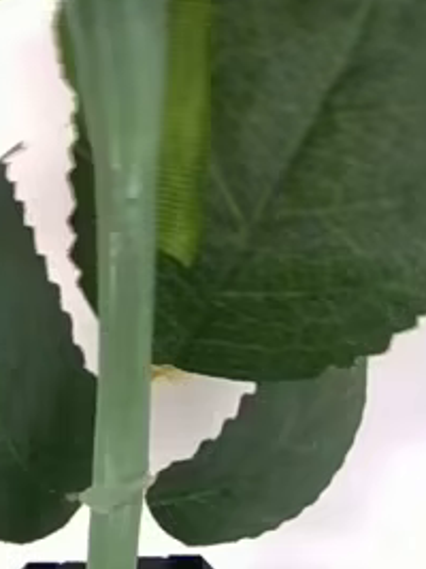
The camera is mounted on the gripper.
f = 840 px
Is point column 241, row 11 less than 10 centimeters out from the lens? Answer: Yes
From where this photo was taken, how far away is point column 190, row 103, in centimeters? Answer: About 7.8 centimeters
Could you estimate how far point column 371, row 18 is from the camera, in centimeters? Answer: About 7.5 centimeters
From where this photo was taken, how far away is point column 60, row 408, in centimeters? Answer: About 9.8 centimeters
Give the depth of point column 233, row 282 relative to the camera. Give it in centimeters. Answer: About 8.4 centimeters
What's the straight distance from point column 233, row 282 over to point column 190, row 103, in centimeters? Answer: About 1.8 centimeters
